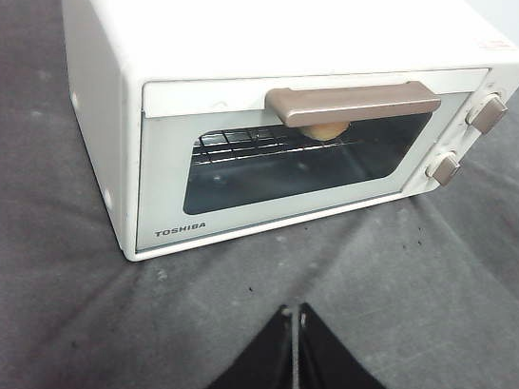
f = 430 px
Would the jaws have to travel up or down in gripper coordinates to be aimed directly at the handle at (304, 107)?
Go up.
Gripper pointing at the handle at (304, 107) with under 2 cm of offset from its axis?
no
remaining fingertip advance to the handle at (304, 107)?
The handle at (304, 107) is 15.6 cm ahead.
